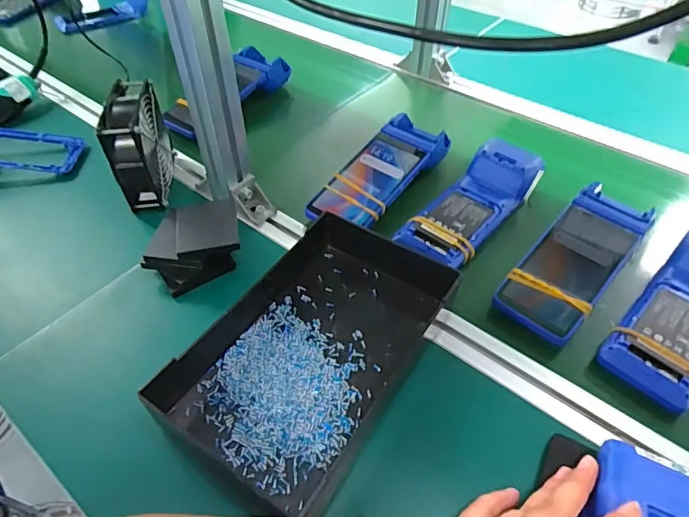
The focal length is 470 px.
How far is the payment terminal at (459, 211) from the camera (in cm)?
56.5
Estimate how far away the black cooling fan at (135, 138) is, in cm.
57.9
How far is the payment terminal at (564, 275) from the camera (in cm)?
50.6
